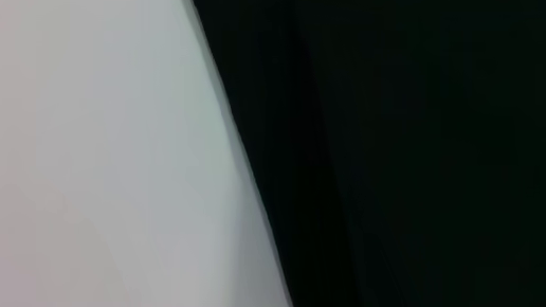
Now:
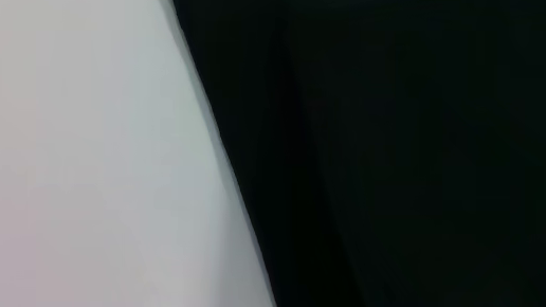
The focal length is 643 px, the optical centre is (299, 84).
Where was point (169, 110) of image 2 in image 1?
[183, 96]
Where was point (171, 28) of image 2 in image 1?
[184, 9]
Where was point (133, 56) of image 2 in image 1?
[145, 38]
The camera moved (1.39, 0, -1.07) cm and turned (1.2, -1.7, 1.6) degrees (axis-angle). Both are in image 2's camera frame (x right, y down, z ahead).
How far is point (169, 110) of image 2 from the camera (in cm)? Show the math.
Match in image 1: (183, 96)
Lens distortion: small
Without the rotation = (183, 96) rotated by (-1.2, 1.7, -1.6) degrees = (203, 112)
Parallax in x = 203 - 169 = 34 px
Pixels from centre = 203 - 299 = -96 px
Depth = (focal length * move right - pixels from centre * move ahead) / parallax = (643 * 1.39 - (-96) * (-1.07)) / 34 = (893.77 - 102.72) / 34 = 791.05 / 34 = 23.3 cm
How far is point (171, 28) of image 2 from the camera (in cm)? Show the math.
Match in image 1: (184, 9)
Lens distortion: small
Without the rotation = (184, 9) rotated by (-1.2, 1.7, -1.6) degrees = (202, 26)
Parallax in x = 202 - 171 = 31 px
Pixels from centre = 202 - 299 = -97 px
Depth = (focal length * move right - pixels from centre * move ahead) / parallax = (643 * 1.39 - (-97) * (-1.07)) / 31 = (893.77 - 103.79) / 31 = 789.98 / 31 = 25.5 cm
